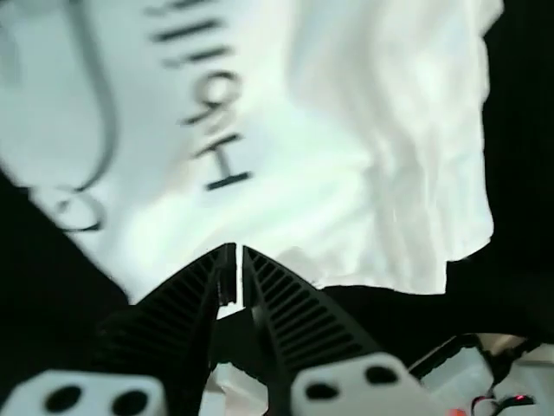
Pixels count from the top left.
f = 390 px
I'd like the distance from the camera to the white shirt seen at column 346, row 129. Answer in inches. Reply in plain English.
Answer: The white shirt seen at column 346, row 129 appears at a camera distance of 6.9 inches.
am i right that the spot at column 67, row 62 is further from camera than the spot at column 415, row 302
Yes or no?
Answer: No
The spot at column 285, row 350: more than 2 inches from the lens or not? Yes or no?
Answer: Yes
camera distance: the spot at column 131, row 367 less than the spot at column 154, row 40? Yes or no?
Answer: Yes
